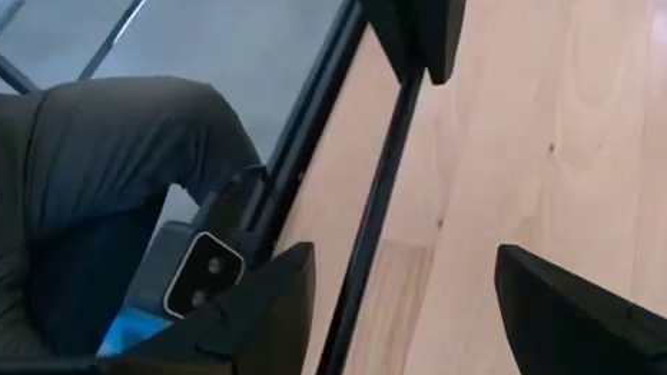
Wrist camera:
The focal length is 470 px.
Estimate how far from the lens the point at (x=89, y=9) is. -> 219.4cm
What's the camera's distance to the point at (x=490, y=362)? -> 20.7cm
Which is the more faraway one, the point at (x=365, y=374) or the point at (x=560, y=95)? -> the point at (x=560, y=95)
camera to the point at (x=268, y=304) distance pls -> 7.5cm
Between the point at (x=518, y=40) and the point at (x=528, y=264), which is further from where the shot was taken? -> the point at (x=518, y=40)
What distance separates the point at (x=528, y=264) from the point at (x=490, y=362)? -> 13.8cm
